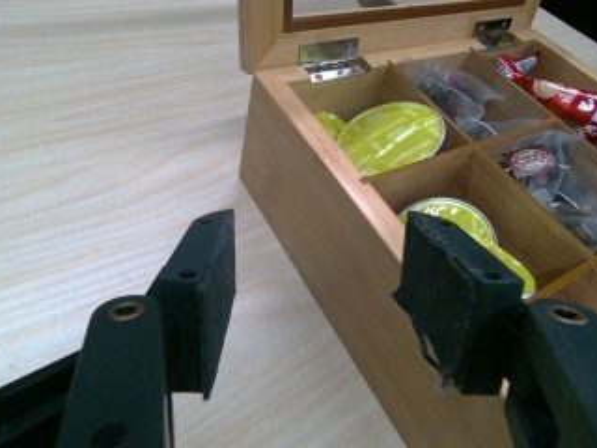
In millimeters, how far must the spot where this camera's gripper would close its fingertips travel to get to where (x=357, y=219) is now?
50

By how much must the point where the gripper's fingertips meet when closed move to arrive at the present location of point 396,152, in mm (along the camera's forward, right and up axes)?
(79, 39, 40)

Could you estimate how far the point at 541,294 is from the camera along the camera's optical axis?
149mm

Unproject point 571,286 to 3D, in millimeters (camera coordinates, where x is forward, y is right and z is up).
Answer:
(171, 113, -26)

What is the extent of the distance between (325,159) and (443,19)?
0.474 ft

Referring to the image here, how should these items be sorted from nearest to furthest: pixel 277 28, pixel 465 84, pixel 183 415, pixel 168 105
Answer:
pixel 183 415 → pixel 277 28 → pixel 465 84 → pixel 168 105

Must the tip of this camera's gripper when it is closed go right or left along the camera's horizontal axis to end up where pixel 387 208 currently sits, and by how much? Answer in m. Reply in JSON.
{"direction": "right", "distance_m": 0.028}

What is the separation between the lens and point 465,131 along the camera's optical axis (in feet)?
0.684

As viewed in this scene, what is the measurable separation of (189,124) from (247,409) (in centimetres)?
18.6

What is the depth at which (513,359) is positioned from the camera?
2.90 inches

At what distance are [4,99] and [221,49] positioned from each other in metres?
0.164

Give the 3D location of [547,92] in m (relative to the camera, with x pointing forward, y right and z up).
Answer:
(0.230, 0.139, 0.074)

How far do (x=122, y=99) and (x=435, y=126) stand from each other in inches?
8.14

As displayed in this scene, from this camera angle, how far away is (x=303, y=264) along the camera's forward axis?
21.1 centimetres

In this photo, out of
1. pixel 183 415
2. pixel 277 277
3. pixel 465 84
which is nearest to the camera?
pixel 183 415

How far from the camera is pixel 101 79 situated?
0.282m

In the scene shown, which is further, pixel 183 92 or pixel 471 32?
pixel 183 92

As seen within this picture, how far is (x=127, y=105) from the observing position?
0.890 ft

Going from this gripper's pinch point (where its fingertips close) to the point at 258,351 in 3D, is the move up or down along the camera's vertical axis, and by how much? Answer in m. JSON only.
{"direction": "down", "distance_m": 0.054}

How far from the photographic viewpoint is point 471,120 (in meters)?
0.208

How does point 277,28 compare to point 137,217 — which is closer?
point 277,28

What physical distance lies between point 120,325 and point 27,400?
17mm

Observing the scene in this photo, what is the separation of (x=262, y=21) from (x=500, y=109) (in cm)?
15.1

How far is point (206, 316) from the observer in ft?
0.241

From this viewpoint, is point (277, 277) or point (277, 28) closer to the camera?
point (277, 28)

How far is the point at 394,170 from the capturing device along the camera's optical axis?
174 mm

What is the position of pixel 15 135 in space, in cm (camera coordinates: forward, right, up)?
(23.6, -17.1, 5.4)
